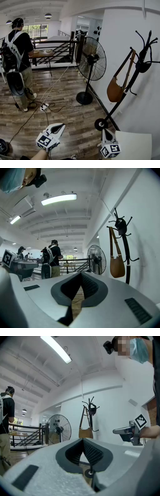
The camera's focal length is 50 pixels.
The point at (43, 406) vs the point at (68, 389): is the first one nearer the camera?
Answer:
no
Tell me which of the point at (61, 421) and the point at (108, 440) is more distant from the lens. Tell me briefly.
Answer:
Looks like the point at (61, 421).
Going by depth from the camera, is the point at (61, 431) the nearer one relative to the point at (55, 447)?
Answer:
no
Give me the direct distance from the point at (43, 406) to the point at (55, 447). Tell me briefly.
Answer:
About 400.9 cm.
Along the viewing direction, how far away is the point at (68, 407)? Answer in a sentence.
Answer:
I'd estimate 169.7 cm.
